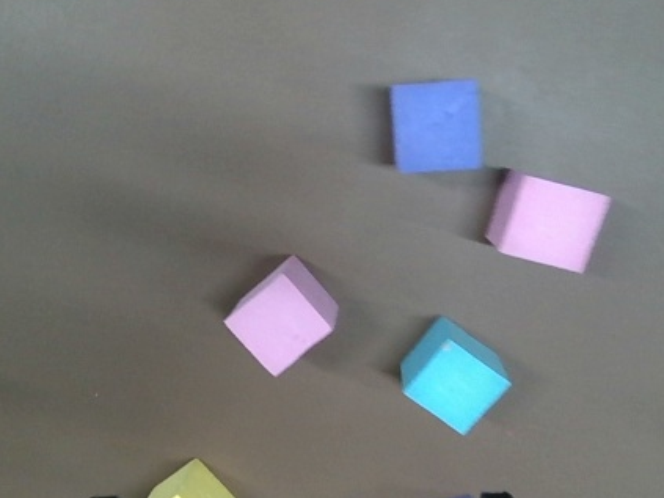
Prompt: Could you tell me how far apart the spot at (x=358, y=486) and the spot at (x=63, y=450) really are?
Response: Around 285 mm, point to point.

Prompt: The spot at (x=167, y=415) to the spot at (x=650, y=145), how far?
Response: roughly 477 mm

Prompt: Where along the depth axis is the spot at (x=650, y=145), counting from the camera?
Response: 478 mm from the camera.

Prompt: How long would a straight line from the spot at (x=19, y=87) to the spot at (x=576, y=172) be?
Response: Roughly 459 mm in a straight line.

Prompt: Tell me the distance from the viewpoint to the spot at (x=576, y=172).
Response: Roughly 487 mm.

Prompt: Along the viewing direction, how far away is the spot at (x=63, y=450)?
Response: Somewhere near 576 mm.

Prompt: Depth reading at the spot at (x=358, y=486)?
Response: Close to 561 mm.

